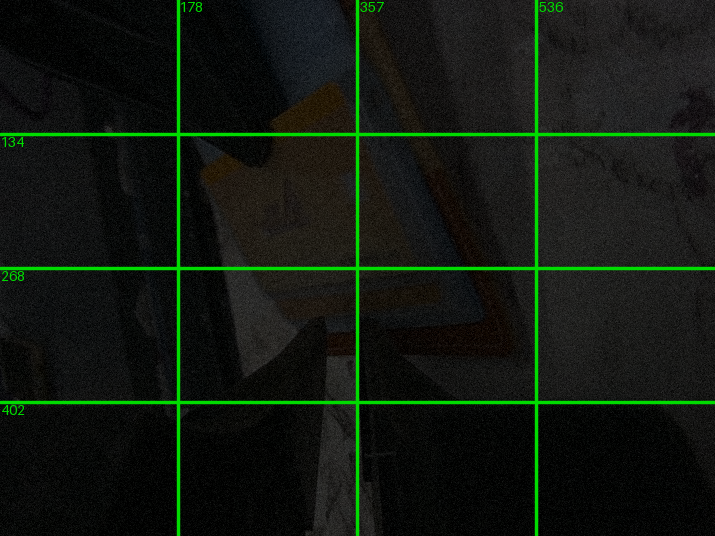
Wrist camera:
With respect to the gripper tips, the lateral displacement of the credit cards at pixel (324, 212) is 5 mm left.
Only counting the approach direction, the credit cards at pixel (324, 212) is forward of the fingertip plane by 19 mm.
